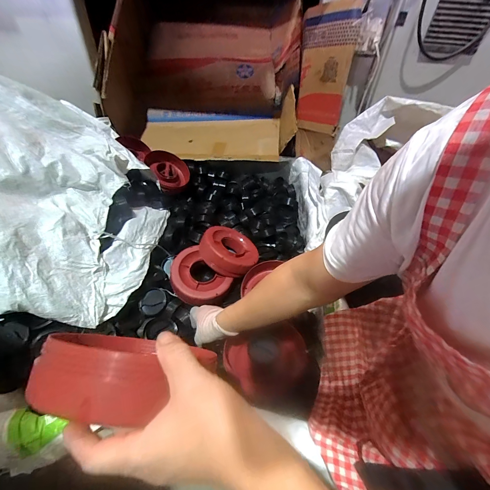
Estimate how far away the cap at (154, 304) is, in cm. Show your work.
Endpoints: (138, 303), (166, 302)
Physical size ≈ 6.9 cm
Size in pixels = √((166 − 138)² + (303 − 302)²) = 28 px
Focal length ≈ 260 px
Distance = focal length × physical size ÷ size in pixels = 260 × 6.9 ÷ 28 = 64.1 cm
